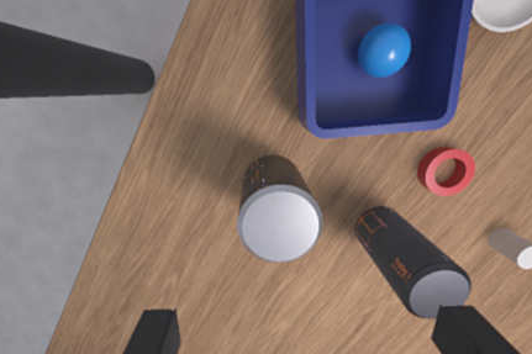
Shift needed to aim at the roll of tape @ <457, 177>, excluding any forward motion? Reply in plain English.
19.7 cm to the right and 0.1 cm up in the gripper frame.

how far is the cylinder @ <516, 248> off the gripper centerline, left or right? Tell me briefly.
Looks like 26.0 cm to the right.

How far to the side of the end effector does the bin @ <341, 36> lie? Tell me briefly.
6.0 cm to the right, more or less.

